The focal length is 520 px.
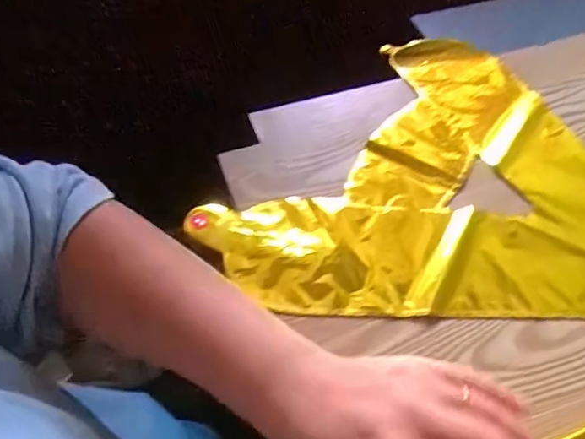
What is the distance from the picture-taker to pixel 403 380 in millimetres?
258

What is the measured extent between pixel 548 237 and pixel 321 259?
0.203 metres

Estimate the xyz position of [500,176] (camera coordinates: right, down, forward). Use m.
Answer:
(0.193, -0.040, 0.475)

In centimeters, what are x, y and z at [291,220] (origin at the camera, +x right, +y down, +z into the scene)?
(0.0, 0.1, 44.6)

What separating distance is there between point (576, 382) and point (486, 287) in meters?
0.092

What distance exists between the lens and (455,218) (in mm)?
451

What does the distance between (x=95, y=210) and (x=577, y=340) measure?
0.356 m

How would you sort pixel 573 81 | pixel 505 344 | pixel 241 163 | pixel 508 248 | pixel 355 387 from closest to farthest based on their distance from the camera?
pixel 355 387 → pixel 505 344 → pixel 508 248 → pixel 241 163 → pixel 573 81

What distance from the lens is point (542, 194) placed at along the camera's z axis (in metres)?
0.467

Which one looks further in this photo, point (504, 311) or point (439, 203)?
point (439, 203)

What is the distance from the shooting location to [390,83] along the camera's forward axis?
21.76 inches

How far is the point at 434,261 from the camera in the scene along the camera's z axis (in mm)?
424

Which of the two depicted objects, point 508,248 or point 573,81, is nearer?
point 508,248

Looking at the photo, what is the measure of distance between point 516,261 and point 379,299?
12.6 centimetres

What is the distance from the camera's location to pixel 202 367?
30.4 cm

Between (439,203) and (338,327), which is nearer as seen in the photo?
(338,327)

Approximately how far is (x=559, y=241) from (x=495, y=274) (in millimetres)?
76

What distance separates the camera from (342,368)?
0.908ft

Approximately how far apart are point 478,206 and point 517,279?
0.244 feet

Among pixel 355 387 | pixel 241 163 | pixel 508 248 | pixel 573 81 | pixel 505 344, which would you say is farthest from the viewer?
pixel 573 81

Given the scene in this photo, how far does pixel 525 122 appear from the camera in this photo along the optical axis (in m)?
0.514

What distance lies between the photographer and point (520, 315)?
39.9cm

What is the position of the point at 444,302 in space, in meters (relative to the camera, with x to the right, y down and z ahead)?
(0.118, 0.065, 0.401)
